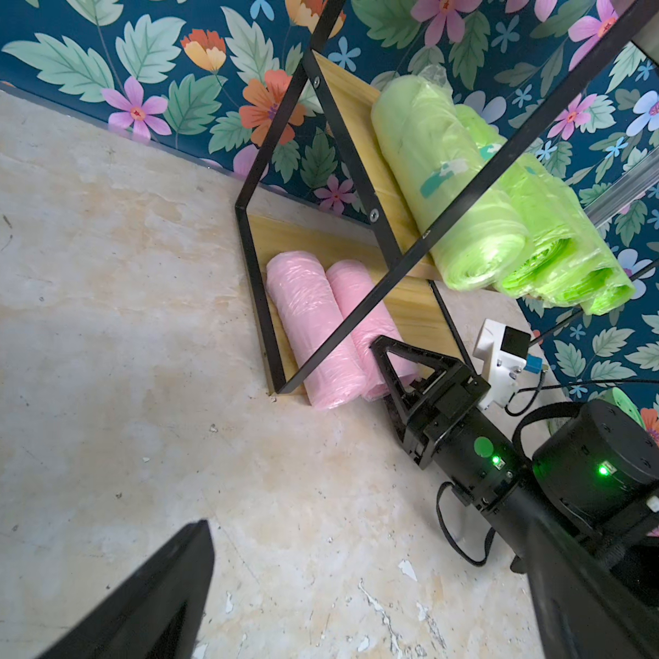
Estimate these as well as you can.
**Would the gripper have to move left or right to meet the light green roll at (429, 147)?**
right

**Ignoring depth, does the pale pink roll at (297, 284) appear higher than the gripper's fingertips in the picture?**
yes

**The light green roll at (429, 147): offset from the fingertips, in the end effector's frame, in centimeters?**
right: 3.1 cm, up: 8.1 cm, forward: 18.1 cm

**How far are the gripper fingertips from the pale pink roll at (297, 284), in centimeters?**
approx. 26.1 cm

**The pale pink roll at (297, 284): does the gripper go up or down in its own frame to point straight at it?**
down

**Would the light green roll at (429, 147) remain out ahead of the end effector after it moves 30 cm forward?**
no

